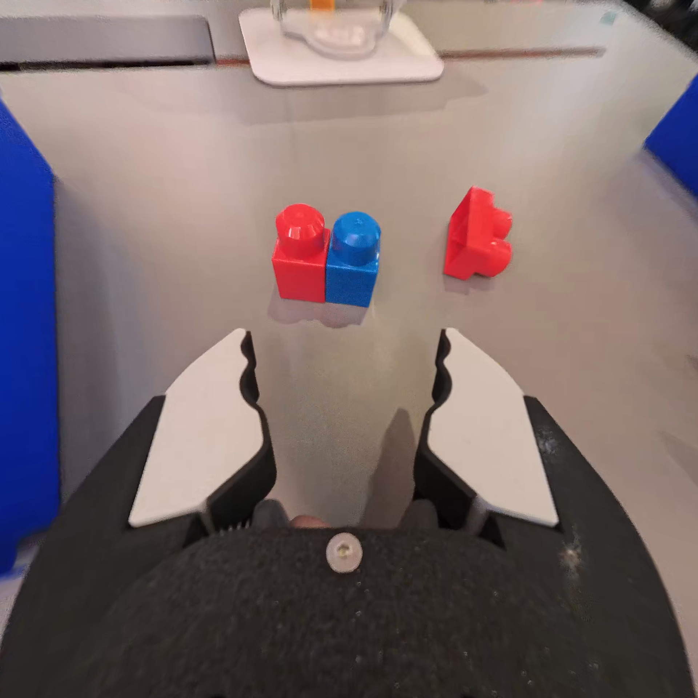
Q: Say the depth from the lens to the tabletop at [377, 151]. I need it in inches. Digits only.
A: 11.1
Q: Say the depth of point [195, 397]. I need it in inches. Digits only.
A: 3.4
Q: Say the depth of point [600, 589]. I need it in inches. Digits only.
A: 1.9
